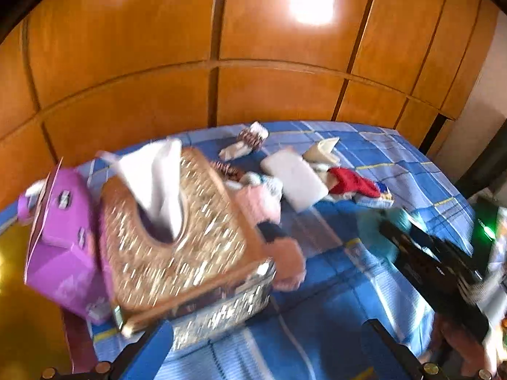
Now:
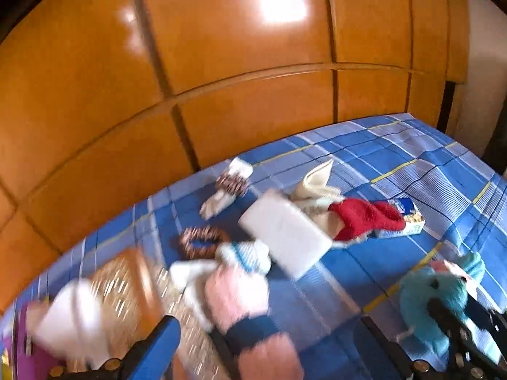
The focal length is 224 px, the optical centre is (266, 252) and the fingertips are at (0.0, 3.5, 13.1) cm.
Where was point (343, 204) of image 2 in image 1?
[339, 169]
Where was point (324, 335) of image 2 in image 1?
[317, 253]
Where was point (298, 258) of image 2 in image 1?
[303, 196]
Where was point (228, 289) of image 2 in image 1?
[257, 198]
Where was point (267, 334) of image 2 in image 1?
[283, 236]
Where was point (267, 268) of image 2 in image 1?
[280, 197]
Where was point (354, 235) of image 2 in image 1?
[344, 190]
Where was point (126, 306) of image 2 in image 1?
[197, 175]
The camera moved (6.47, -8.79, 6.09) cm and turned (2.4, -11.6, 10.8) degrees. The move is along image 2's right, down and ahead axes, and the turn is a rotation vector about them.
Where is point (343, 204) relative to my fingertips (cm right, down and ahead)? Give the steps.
In image 1: (339, 169)
Lens distortion: too large to triangulate
Depth by eye ≈ 24.0 cm
Right of the camera ≈ 8.7 cm
Down from the camera ≈ -5.4 cm
From the fingertips = (right, down, depth) − fingertips = (8.7, -5.4, 24.0) − (0.0, 3.5, 13.1) = (8.7, -8.9, 10.9) cm
Would closing now pinch that exact spot? no
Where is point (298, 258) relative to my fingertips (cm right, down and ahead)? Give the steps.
In image 1: (303, 196)
Lens distortion: small
Without the rotation = (303, 196) rotated by (-2.4, 11.6, -10.8) degrees = (340, 193)
Parallax in y = 193 − 258 = -65 px
Pixels from centre = 193 − 252 = -59 px
Depth = (focal length × move down − pixels from centre × move ahead) ÷ parallax = (224 × (-8.79) − (-59) × 6.09) ÷ (-65) = (-1968.96 − (-359.31)) ÷ (-65) = -1609.65 ÷ (-65) = 24.8 cm
Right of the camera = (x − centre x) × depth ÷ focal length = (298 − 266) × 24.8 ÷ 224 = 3.5 cm
Down from the camera = (y − centre y) × depth ÷ focal length = (258 − 252) × 24.8 ÷ 224 = 0.7 cm
From the fingertips = (right, down, depth) − fingertips = (3.5, 0.7, 24.8) − (0.0, 3.5, 13.1) = (3.5, -2.8, 11.7) cm
Would closing now pinch that exact spot? no
